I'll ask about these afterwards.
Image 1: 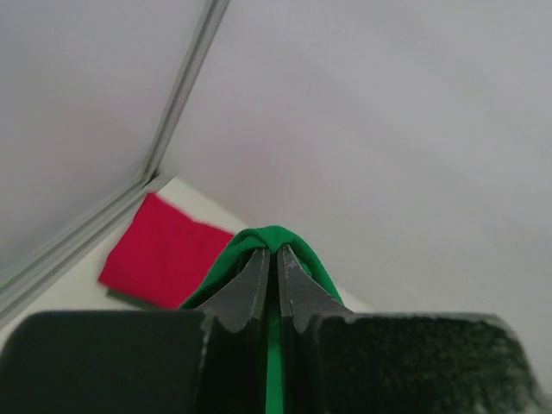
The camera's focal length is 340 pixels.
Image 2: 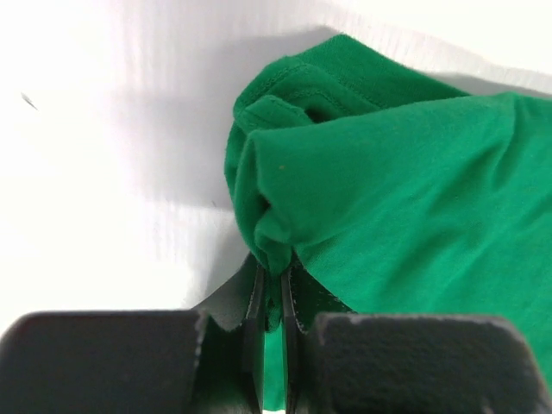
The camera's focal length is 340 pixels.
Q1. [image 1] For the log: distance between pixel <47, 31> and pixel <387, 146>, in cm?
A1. approx. 55cm

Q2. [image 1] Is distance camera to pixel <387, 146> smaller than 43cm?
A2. no

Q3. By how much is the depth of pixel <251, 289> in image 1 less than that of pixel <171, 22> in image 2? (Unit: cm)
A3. 3cm

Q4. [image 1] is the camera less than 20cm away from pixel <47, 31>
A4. no

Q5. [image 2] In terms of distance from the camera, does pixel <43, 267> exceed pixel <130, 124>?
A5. yes

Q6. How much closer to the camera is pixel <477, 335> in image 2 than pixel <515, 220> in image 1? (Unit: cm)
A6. 65cm

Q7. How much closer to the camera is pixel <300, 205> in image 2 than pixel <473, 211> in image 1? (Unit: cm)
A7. 57cm

